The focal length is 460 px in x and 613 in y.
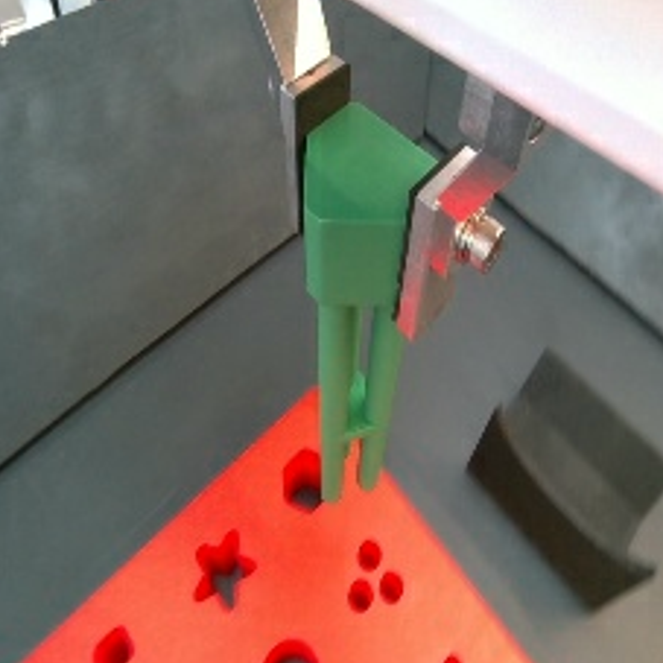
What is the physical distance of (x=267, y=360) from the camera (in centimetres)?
41.8

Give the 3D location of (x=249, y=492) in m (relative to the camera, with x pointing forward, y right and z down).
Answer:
(0.309, -0.055, 0.082)

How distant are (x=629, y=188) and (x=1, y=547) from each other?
0.58 m

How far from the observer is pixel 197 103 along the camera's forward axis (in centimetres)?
42.2

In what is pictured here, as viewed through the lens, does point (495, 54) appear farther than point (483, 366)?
No

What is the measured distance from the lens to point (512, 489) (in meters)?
0.34

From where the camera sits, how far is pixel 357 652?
0.27m

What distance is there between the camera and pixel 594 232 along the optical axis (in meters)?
0.47

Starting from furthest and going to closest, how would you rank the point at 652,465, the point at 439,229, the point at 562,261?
the point at 562,261
the point at 652,465
the point at 439,229

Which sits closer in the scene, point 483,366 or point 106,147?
point 106,147

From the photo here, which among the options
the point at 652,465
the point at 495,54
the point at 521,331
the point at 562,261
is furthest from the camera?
the point at 562,261

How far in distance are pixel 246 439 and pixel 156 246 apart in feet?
0.50

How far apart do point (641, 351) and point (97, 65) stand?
529mm

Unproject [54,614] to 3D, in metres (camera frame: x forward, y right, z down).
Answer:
(0.314, -0.193, 0.148)

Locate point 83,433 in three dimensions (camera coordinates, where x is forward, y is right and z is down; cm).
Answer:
(37.8, -20.6, 6.4)

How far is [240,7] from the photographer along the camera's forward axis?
43.7 centimetres

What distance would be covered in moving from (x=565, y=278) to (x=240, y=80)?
0.36 m

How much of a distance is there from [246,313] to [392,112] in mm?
258

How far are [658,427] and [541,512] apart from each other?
0.17m

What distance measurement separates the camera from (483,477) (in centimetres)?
36.0

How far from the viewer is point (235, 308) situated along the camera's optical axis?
444mm

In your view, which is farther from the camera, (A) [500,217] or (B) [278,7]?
(A) [500,217]

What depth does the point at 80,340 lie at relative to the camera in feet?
1.25
